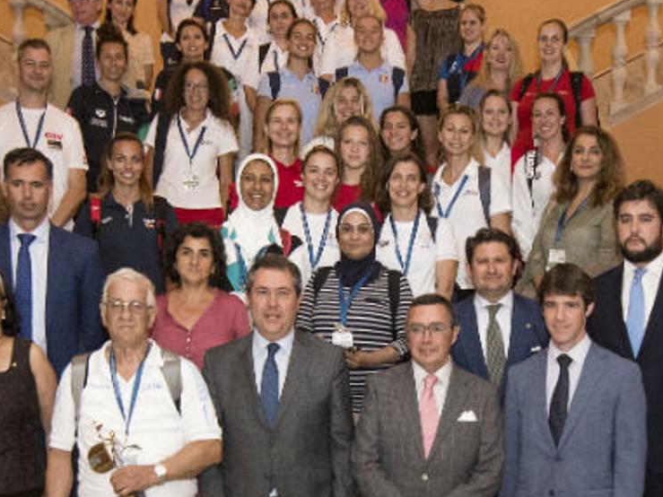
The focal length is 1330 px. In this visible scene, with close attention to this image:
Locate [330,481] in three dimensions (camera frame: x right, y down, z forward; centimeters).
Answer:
(0, 80, 456)

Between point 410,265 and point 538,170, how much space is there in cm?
136

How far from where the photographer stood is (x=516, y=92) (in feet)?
24.5

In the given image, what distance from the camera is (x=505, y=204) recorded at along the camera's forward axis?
634cm

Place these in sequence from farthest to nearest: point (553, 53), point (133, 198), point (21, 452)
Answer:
point (553, 53), point (133, 198), point (21, 452)

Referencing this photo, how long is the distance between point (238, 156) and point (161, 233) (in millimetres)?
2029

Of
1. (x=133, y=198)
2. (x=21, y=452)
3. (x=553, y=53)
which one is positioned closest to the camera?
(x=21, y=452)

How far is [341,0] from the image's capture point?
899 centimetres

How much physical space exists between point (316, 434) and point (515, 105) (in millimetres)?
3370

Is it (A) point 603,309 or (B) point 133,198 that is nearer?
(A) point 603,309

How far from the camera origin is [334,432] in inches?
180

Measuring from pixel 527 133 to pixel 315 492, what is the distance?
3.24m

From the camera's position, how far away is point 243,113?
8.13 metres

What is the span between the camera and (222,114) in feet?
23.3

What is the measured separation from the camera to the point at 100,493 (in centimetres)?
421

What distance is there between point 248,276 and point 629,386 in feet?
4.47

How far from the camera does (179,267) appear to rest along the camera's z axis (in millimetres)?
5156

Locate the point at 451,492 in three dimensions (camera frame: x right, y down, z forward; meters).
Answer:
(0.40, 0.81, 4.42)

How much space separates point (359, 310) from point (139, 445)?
1266 millimetres

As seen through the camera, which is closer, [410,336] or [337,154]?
[410,336]

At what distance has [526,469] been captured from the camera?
450 centimetres

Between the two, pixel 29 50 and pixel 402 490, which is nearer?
pixel 402 490

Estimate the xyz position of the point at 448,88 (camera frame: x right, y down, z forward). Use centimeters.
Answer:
(70, -96, 797)
